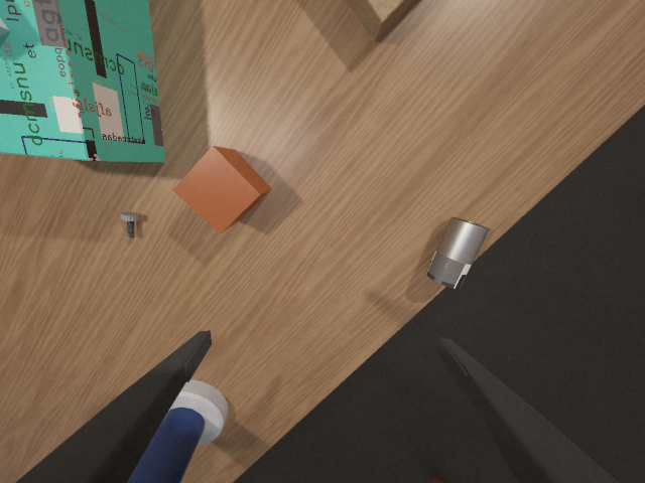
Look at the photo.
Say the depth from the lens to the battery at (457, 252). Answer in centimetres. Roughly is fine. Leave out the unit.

22

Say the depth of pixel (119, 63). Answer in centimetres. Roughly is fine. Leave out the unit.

16

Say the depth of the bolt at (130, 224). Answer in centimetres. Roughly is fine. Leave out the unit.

23

